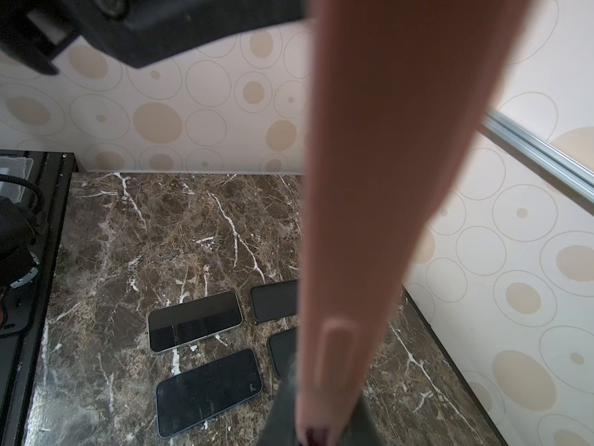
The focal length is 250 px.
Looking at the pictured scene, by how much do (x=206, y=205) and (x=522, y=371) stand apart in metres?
0.78

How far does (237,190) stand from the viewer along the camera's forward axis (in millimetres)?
727

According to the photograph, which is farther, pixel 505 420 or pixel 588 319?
pixel 505 420

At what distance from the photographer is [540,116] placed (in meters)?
0.41

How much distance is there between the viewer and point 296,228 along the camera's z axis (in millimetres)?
694

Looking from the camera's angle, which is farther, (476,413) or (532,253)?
(476,413)

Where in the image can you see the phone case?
[380,193]

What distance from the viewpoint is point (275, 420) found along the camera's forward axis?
0.06 meters

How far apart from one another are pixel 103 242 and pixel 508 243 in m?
0.80

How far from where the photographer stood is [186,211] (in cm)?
62.3

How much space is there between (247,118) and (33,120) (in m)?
0.45

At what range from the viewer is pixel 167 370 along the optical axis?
410 millimetres

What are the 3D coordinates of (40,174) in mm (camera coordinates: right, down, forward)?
(-534, -96, 577)

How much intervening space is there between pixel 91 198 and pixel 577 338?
0.97 m

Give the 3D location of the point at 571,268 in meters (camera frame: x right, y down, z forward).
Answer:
(0.475, 0.073, 0.389)

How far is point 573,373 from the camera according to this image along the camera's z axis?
0.40 metres

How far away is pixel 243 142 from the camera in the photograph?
0.78m

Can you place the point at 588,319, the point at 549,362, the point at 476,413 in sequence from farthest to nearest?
the point at 476,413 → the point at 549,362 → the point at 588,319
